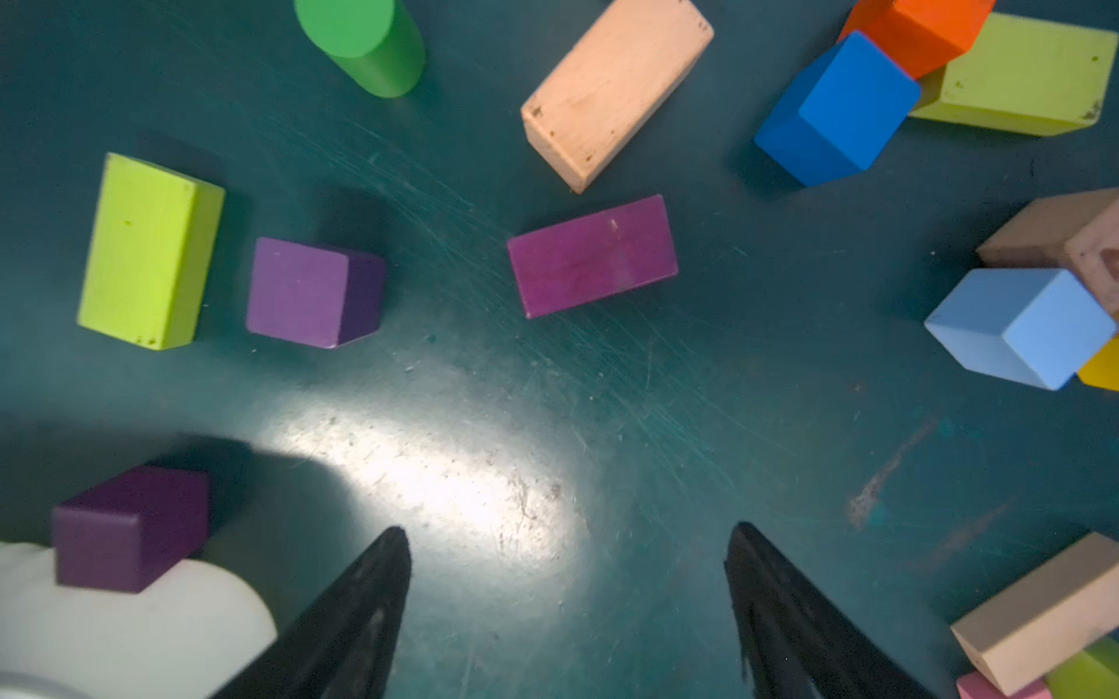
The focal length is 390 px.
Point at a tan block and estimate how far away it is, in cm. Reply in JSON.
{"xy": [612, 91], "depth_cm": 12.3}
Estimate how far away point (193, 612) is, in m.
0.17
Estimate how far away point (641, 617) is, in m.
0.18
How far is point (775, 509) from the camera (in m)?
0.17
